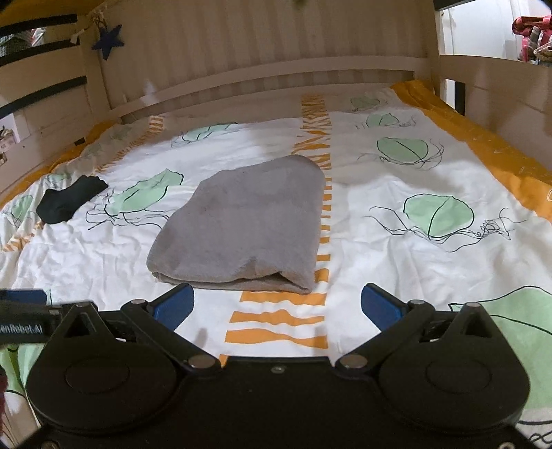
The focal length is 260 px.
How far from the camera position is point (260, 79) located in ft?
3.587

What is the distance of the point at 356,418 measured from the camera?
0.039 meters

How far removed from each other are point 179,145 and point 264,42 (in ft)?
2.179

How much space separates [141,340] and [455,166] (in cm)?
52.7

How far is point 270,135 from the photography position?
2.340 feet

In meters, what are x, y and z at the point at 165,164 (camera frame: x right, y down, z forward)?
(-0.351, -0.194, 0.718)

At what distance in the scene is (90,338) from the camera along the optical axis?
0.054 m

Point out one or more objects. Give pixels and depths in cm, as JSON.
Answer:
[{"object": "wooden headboard", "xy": [276, 41], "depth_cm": 97.5}]

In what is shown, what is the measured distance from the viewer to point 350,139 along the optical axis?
583 mm

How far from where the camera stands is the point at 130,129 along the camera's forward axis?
115.6 centimetres

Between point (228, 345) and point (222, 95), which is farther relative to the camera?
point (222, 95)

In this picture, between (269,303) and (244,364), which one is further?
(269,303)

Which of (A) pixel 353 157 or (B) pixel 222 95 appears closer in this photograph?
(A) pixel 353 157

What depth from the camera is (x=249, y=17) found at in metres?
0.911

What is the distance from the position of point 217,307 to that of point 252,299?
3.8cm

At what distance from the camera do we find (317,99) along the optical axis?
97.9 cm

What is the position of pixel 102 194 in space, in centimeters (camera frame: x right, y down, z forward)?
(-54.0, -10.2, 64.3)

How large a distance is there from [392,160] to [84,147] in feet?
4.650
